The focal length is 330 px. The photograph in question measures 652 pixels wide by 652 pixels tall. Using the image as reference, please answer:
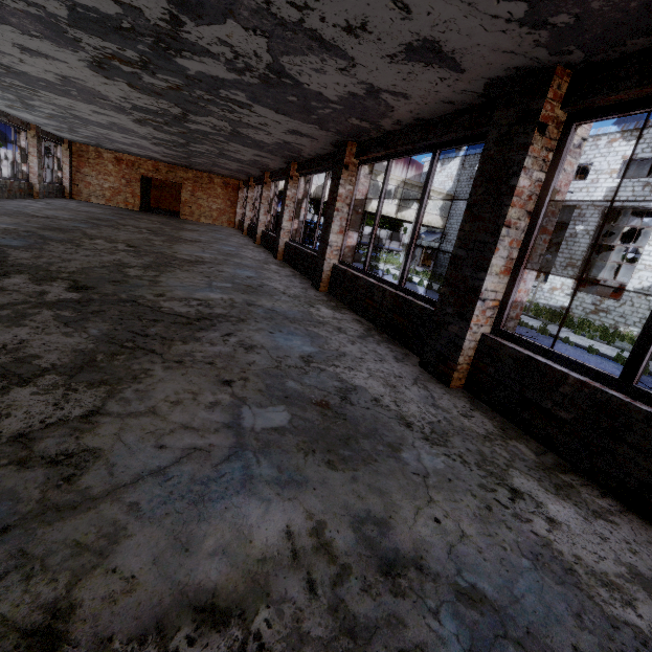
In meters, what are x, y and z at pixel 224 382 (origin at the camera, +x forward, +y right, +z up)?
(2.97, -0.91, -0.50)

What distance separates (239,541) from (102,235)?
403 inches

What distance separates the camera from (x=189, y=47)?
4057 millimetres

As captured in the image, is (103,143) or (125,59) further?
(103,143)

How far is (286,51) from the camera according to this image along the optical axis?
3.68m

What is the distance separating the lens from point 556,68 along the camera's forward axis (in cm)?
295

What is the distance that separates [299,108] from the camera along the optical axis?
5.48 m

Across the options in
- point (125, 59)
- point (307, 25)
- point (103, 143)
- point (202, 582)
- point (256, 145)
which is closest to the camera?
point (202, 582)

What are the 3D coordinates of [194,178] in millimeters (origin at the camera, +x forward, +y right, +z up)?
(22150, -8784, 9800)

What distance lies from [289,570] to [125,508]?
2.81 ft

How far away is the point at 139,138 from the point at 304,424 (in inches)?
572

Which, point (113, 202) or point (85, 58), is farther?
point (113, 202)

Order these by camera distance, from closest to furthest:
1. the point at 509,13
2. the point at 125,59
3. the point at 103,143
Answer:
the point at 509,13 → the point at 125,59 → the point at 103,143

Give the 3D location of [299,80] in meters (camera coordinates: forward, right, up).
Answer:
(4.36, -0.35, 3.21)

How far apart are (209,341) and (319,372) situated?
130 centimetres

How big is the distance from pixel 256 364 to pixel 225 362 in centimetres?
31

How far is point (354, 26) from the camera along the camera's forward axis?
298 cm

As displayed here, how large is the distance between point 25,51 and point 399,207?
90.9ft

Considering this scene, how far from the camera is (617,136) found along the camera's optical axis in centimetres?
1966

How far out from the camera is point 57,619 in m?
1.18

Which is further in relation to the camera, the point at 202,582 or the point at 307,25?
the point at 307,25

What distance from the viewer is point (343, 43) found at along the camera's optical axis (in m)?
3.29

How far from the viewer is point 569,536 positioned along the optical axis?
2.05 meters
